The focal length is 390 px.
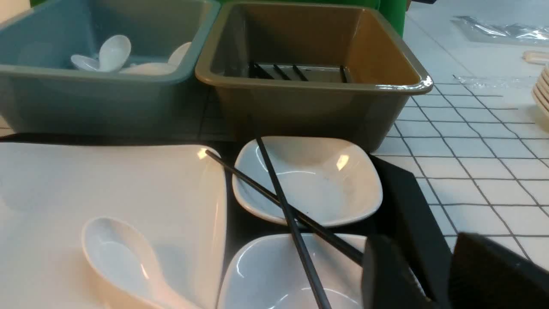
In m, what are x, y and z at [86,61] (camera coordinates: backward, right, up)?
(-0.528, -0.265, 0.136)

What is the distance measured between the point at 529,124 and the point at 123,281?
0.504m

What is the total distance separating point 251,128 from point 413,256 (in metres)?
0.204

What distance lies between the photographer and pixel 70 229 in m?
0.292

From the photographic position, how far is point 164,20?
58.8cm

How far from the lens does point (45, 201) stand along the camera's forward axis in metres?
0.318

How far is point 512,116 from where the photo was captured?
52.1cm

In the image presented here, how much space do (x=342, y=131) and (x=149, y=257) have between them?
23.1 cm

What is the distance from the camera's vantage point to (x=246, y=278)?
0.249 metres

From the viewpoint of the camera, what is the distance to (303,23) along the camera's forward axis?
59.7cm

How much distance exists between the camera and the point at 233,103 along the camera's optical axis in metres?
0.375

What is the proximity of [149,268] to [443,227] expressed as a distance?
243 mm

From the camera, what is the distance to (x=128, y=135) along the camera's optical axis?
0.411 m

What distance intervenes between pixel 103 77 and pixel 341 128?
23.0 centimetres

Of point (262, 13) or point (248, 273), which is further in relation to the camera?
point (262, 13)

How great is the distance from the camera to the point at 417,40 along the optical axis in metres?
0.770

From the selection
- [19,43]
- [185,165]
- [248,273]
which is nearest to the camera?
[248,273]

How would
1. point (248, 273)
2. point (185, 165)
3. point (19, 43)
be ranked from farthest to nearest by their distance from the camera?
point (19, 43)
point (185, 165)
point (248, 273)

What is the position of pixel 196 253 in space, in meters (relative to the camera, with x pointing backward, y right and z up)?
(-0.276, -0.061, -0.065)

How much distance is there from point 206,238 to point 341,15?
43.5 cm

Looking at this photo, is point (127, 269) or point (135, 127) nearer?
point (127, 269)

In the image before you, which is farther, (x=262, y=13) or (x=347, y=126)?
(x=262, y=13)

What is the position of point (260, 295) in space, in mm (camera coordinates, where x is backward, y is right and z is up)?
(-250, -14, -86)
